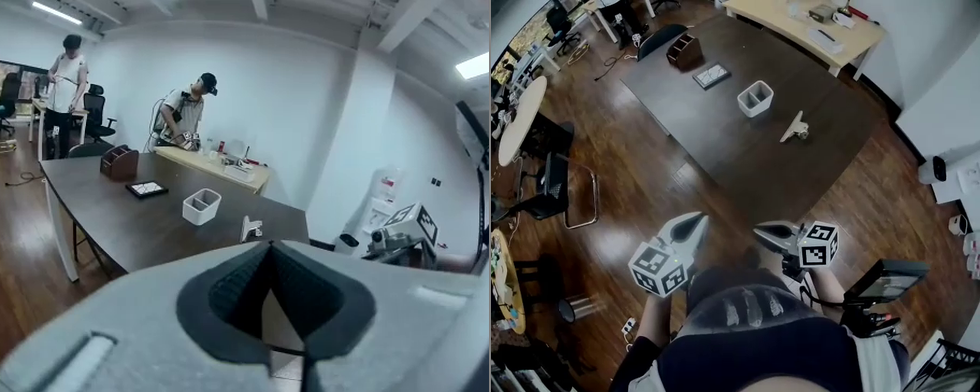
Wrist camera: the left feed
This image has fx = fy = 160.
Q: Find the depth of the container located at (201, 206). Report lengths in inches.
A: 25.2in.
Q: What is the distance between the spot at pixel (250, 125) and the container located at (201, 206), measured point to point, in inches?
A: 68.1in.
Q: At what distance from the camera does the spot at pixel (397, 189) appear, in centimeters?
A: 150.3cm.
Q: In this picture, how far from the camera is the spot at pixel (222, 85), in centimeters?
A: 198.5cm.
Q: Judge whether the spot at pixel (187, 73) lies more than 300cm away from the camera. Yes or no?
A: No.
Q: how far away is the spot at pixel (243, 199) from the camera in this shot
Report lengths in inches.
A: 36.7in.
